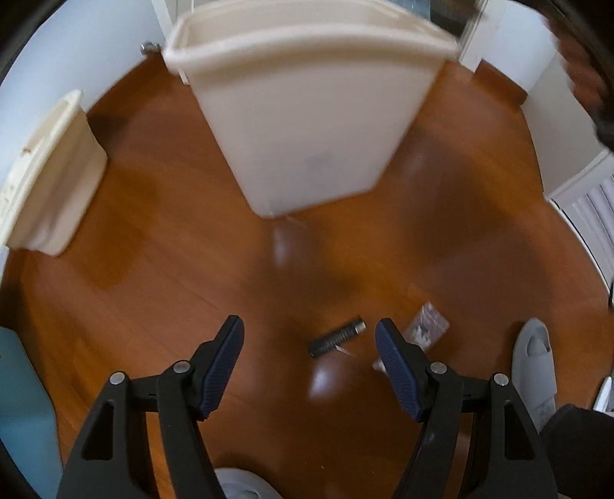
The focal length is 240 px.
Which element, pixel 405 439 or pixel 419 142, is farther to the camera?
pixel 419 142

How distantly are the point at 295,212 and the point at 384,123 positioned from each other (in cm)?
19.0

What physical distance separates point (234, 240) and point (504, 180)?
60.4 cm

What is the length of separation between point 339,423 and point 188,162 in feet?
1.684

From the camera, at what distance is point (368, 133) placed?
228 mm

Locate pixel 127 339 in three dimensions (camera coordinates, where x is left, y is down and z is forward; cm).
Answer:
(30.8, 13.5, 30.2)

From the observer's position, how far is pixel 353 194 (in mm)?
369

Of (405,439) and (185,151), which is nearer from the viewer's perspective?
(405,439)

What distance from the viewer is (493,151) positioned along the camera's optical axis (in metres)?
0.421

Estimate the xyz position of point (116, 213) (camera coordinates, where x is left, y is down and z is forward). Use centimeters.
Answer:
(39.2, -9.8, 36.3)

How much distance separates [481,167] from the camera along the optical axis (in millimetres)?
401

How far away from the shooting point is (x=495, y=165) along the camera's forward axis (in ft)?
1.335

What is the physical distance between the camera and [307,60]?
0.392ft

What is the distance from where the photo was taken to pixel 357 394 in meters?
0.288

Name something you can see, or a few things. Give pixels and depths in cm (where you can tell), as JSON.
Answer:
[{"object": "dark ribbed tube", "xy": [337, 336], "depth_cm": 30.6}, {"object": "clear wrapper", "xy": [428, 324]}, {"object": "glossy orange-brown wooden floor", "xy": [153, 276], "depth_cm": 33.1}]

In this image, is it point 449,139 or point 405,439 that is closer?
point 405,439

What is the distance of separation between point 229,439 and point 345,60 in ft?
1.515

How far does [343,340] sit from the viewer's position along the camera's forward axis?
306 millimetres
